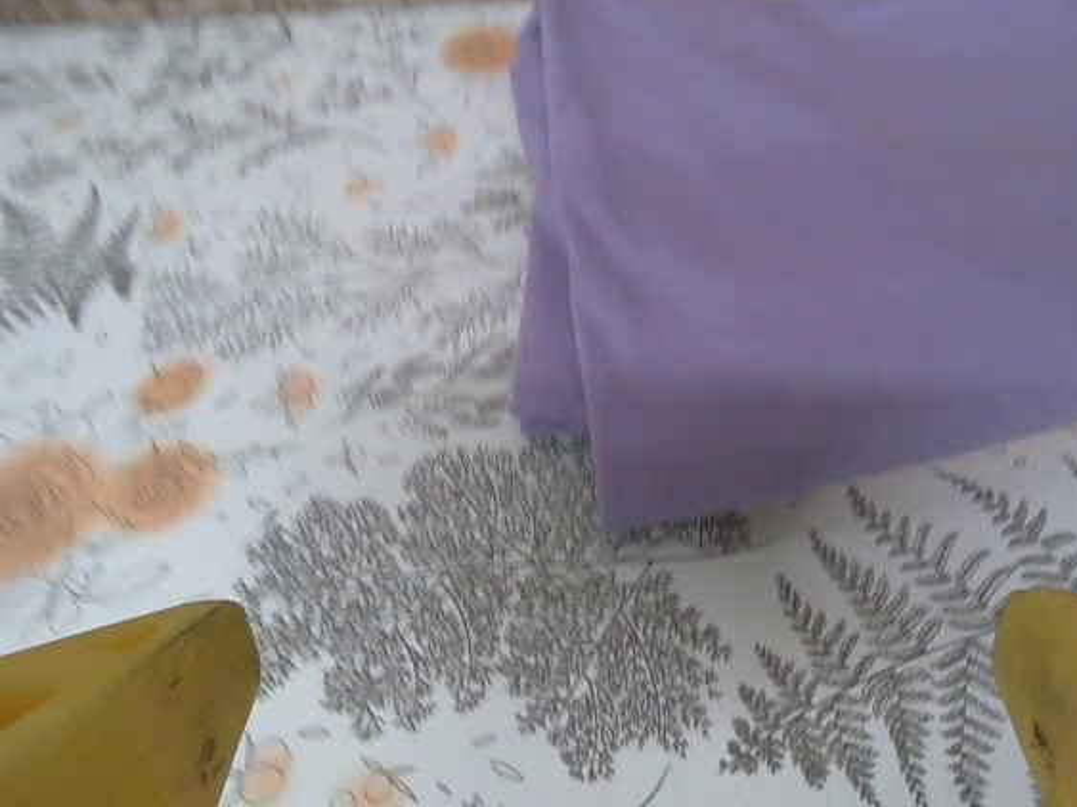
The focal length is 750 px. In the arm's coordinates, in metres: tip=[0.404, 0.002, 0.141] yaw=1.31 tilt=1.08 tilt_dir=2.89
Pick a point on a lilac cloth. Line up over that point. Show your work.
Lilac cloth: pixel (900, 224)
Spot straight below the gripper: (635, 768)
Error right in the picture ≈ 0.089 m
Error up in the picture ≈ 0.146 m
Picture right, in the arm's axes = (cos(yaw), sin(yaw)) = (cos(1.31), sin(1.31)) = (0.258, 0.966)
Picture up, in the arm's axes = (-sin(yaw), cos(yaw)) = (-0.966, 0.258)
Move = error right · picture right + error up · picture up = 0.089 · (0.258, 0.966) + 0.146 · (-0.966, 0.258) = (-0.118, 0.124) m
Target = tip + move = (0.404, 0.002) + (-0.118, 0.124) = (0.286, 0.126) m
Distance to move = √((-0.118)² + 0.124²) = 0.171 m
Lined up already (within 0.02 m)? 0.171 ≥ 0.02, so no
